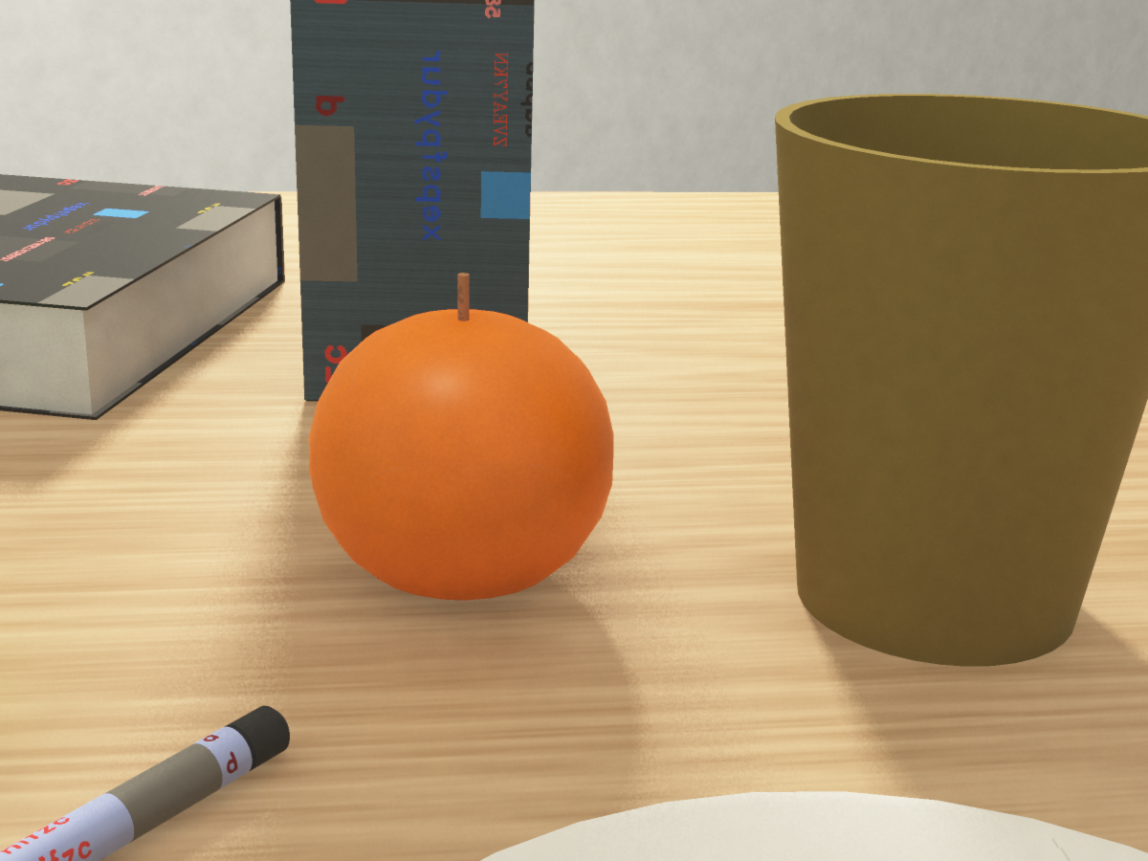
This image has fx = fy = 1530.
### Any idea how far the cup at x=960, y=362 is from the surface at x=872, y=393? (in cm) Tell me briefly.
Best guess: 2.0cm.

### Any idea how far the surface at x=655, y=113 is from the surface at x=128, y=154? (in cm) Tell me briefly.
Best guess: 132.3cm.

### Any idea how far the surface at x=201, y=781 is from the surface at x=1018, y=286? (in cm) Tell me briefly.
Best guess: 17.2cm.

### Any idea how far the surface at x=153, y=576 is from the surface at x=901, y=596? (in cm) Tell me briefly.
Best guess: 16.9cm.

### Would the surface at x=128, y=154 be more than 600cm from the camera in this shot? Answer yes or no.
no

### Which is further off, the surface at x=153, y=576 or the surface at x=201, y=781? Tell me briefly.
I think the surface at x=153, y=576.

### With the cup at x=960, y=362 as zero, what's the depth of the surface at x=655, y=113? (in cm) Tell me briefly.
I'd say 343.0cm.

### What distance separates the surface at x=872, y=393 from the camera? (in cm) Tell me briefly.
Depth: 30.5cm.

